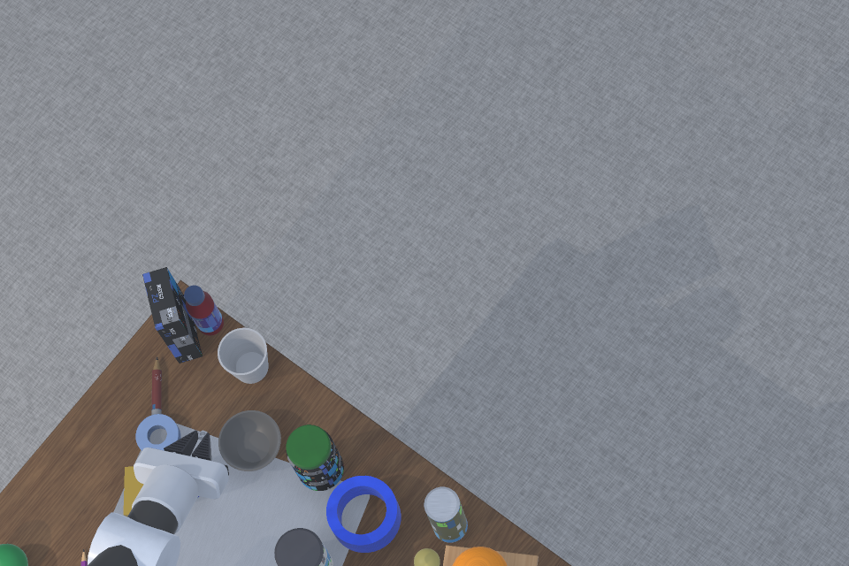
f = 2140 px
* **distance point (386, 527) to the marker seen at (156, 388) (meters):** 0.45
* **distance camera to point (410, 500) (meters):** 3.30
* **camera-to-point (323, 462) distance (meters):** 3.21
* **the marker seen at (156, 388) camera range (meters):** 3.40
